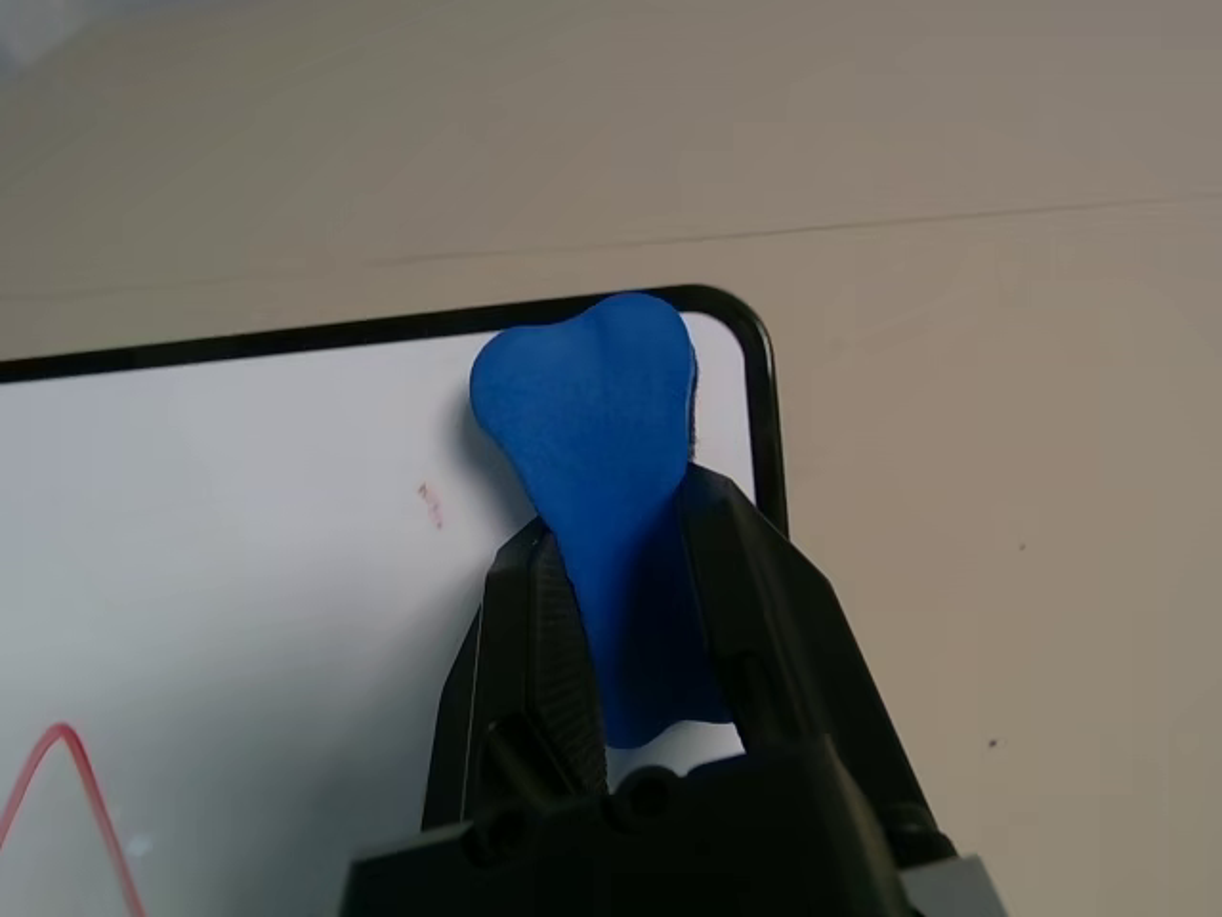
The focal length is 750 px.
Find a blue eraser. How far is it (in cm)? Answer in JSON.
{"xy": [587, 396], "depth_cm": 12.4}
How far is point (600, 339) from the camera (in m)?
0.125
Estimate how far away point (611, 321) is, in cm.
12.5
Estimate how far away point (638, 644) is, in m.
0.126
